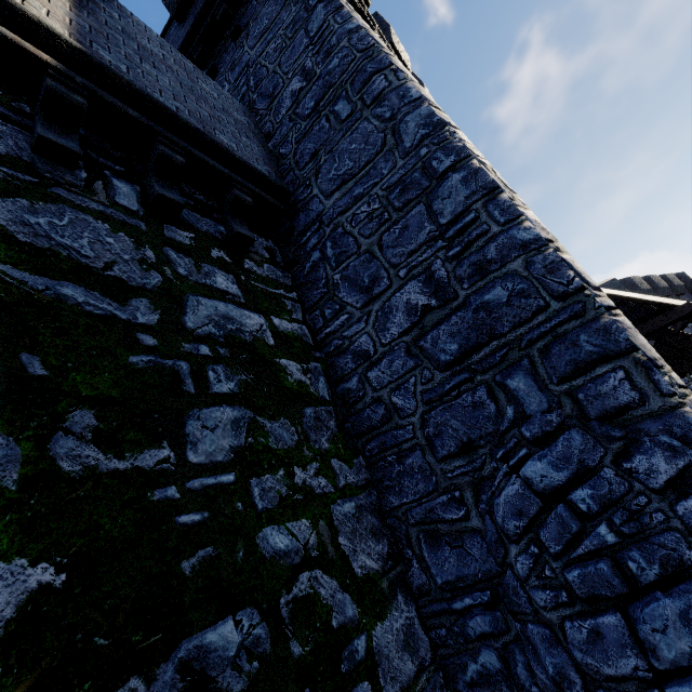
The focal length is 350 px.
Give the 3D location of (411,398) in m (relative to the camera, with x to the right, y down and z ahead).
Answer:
(0.74, 0.59, 3.90)

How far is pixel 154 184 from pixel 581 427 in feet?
16.1

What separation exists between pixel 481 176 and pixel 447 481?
11.0ft

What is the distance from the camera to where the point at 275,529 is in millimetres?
2781

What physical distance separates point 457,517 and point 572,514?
105 cm

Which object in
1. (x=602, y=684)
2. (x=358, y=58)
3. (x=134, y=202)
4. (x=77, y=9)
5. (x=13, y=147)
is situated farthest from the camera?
(x=358, y=58)

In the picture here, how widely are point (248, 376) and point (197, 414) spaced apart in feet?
2.45

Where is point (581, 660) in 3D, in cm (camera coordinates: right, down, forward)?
(168, 224, 247)

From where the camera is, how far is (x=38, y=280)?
97.9 inches

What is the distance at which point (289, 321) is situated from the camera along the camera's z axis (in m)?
4.62

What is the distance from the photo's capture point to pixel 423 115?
4.50 m

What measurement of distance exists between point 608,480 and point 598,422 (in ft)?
1.52

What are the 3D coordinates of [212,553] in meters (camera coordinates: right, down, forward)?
(-0.90, 1.40, 2.34)

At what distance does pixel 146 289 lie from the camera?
3.16 meters

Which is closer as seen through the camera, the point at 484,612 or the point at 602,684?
the point at 602,684

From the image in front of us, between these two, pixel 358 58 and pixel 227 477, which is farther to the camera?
pixel 358 58

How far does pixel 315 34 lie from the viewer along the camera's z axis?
6125mm

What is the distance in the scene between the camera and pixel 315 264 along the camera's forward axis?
5199 mm

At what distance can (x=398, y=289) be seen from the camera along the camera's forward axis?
423cm

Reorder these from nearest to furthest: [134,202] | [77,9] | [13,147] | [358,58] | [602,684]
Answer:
[602,684] < [13,147] < [134,202] < [77,9] < [358,58]

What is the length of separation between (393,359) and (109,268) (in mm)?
2956

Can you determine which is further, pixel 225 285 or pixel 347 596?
pixel 225 285

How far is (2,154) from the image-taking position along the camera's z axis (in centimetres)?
284
